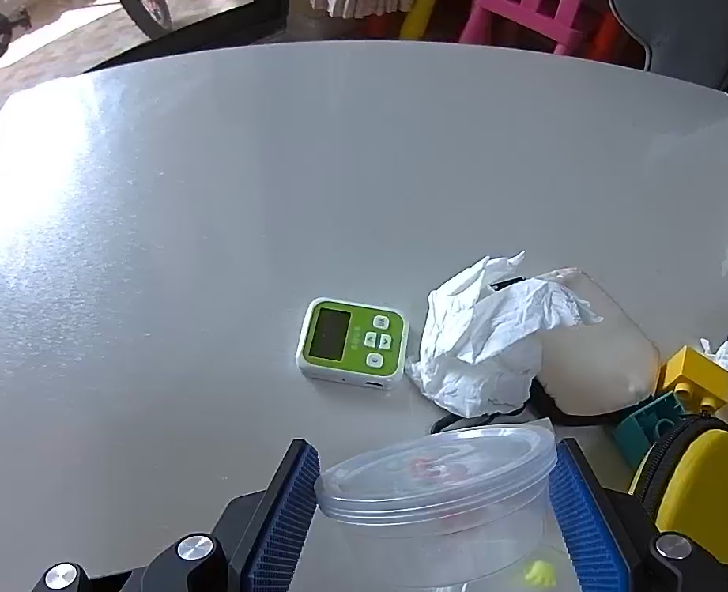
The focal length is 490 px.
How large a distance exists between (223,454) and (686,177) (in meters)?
0.401

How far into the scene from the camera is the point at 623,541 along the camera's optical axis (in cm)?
6.8

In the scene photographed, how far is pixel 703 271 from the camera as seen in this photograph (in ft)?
0.895

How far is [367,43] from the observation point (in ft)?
1.347

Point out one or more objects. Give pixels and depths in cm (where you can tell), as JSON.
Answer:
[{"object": "clear plastic tub", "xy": [436, 508]}, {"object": "green timer", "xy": [353, 341], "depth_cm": 21.5}, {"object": "cream pouch", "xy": [595, 358], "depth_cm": 20.7}]

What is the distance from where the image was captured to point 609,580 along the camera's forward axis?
0.065 metres

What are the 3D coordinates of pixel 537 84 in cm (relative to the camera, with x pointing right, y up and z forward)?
(15.2, 19.6, 39.5)

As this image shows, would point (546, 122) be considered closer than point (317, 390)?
No

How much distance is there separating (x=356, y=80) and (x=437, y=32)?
119.3 cm

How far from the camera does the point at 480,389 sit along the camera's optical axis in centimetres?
18.4

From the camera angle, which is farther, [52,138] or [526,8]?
[526,8]

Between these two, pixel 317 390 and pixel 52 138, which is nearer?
pixel 317 390

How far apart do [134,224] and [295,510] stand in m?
0.220

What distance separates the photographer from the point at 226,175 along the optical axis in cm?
28.8

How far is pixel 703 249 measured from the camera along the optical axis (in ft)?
0.939

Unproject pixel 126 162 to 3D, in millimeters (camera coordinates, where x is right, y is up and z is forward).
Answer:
(-162, 91, 293)

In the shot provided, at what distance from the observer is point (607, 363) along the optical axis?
0.205 metres

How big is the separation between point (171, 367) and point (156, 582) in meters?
0.156
